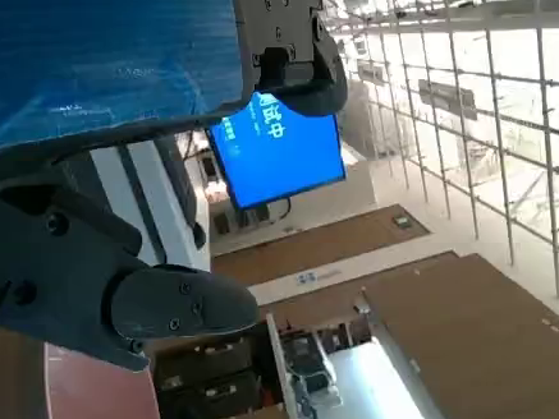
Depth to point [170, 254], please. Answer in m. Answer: 1.255 m.
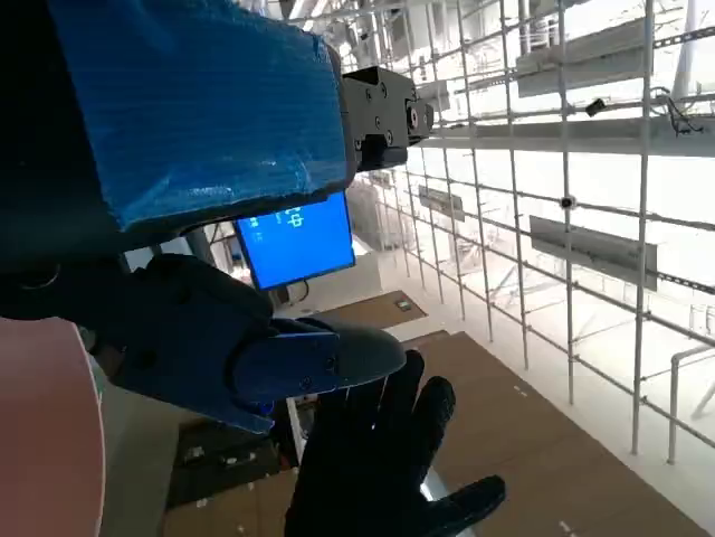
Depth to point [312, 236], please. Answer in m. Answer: 1.461 m.
